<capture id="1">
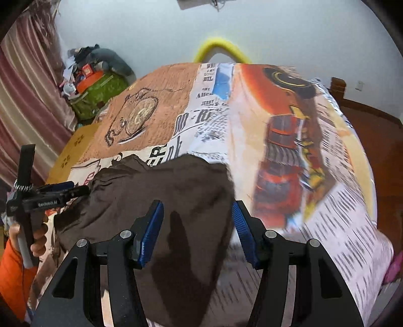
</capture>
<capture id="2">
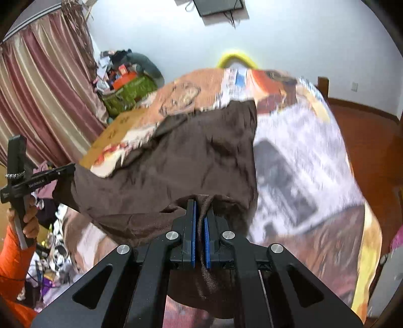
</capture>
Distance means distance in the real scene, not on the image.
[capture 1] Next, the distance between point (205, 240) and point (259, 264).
Roughly 7.1 centimetres.
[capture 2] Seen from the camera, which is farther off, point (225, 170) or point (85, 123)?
Point (85, 123).
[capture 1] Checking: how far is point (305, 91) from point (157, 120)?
Roughly 36.9 centimetres.
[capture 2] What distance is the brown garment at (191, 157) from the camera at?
Roughly 28.7 centimetres.
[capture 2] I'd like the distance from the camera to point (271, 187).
Roughly 21.2 centimetres.
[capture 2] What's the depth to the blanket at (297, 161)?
Roughly 20.8 centimetres.
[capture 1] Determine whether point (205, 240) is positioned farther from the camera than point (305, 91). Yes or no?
No.
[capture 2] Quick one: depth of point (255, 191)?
Roughly 21.7 centimetres.
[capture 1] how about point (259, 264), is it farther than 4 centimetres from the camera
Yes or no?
Yes.
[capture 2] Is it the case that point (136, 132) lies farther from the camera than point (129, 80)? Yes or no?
No.
